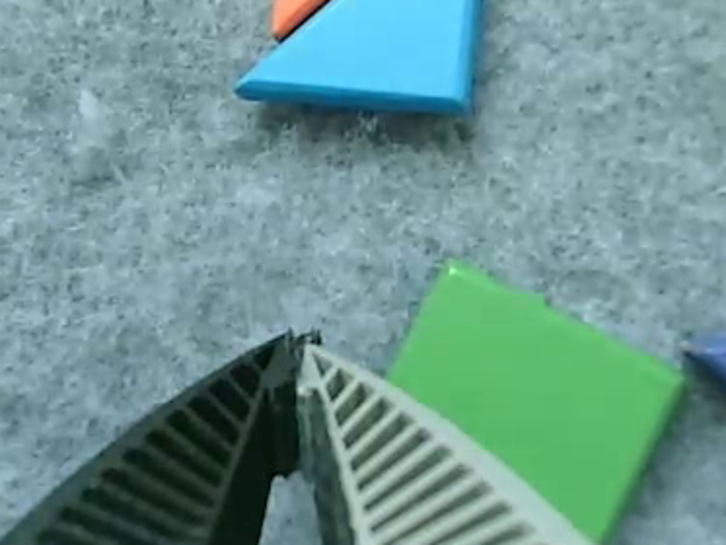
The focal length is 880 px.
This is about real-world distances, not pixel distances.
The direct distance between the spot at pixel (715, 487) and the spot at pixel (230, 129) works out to 0.087 metres.
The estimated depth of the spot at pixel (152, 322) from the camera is 0.137 metres.
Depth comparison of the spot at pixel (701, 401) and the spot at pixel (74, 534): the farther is the spot at pixel (701, 401).
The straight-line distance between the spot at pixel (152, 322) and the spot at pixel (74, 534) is 0.051 metres.
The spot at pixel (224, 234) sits 0.136 metres from the camera.
